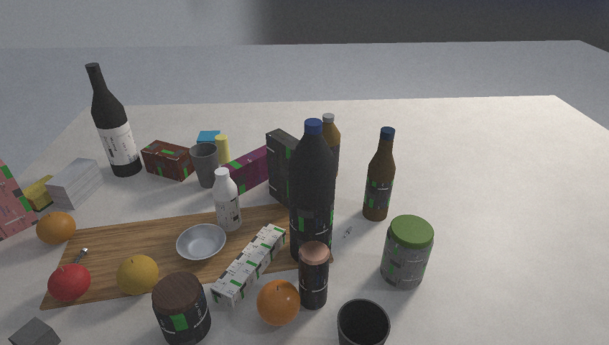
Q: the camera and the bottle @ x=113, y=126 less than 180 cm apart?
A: Yes
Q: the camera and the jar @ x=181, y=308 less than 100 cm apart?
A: Yes
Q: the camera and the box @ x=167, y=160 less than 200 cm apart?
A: Yes
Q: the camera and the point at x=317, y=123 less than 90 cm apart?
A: Yes
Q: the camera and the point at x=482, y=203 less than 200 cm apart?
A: Yes
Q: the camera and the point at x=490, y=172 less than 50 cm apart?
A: No
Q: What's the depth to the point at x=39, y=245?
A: 78.3 cm
